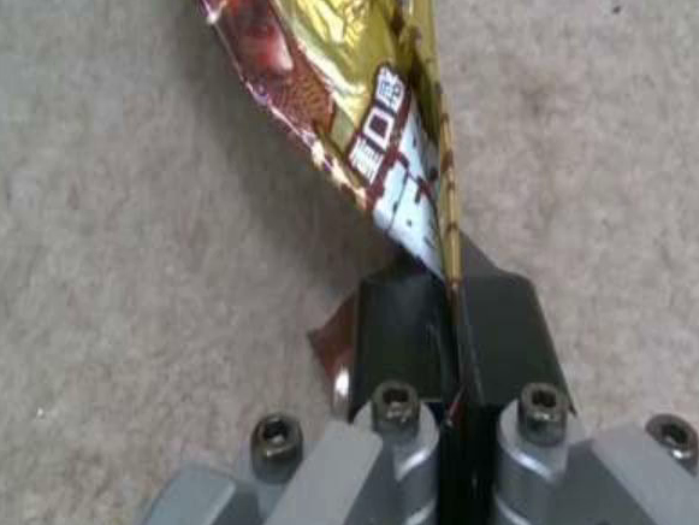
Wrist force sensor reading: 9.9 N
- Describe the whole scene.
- A gripper with black fingers and grey metal parts holds a shiny gold and dark red wrapper with Chinese characters printed on it. Behind it is a plain, mottled beige-grey surface.
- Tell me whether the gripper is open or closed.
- The gripper is closed, with its fingers pinched together on something.
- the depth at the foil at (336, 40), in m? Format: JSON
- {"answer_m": 0.124}
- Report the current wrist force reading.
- 9.9 N
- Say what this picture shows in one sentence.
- A gripper is pinching a shiny gold and red printed wrapper above a beige-grey surface.
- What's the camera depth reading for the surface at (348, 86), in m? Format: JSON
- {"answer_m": 0.124}
